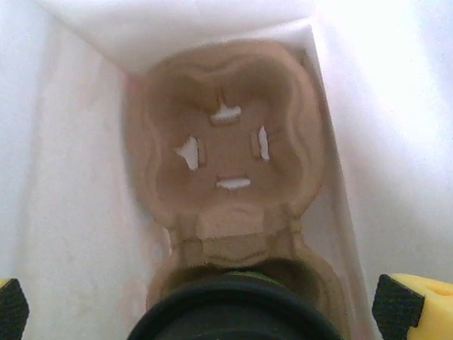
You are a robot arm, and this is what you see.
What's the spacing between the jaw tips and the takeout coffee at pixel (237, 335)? 2.8 cm
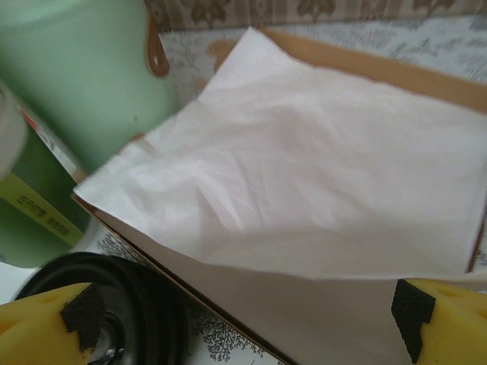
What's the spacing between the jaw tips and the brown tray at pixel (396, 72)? 20.9 cm
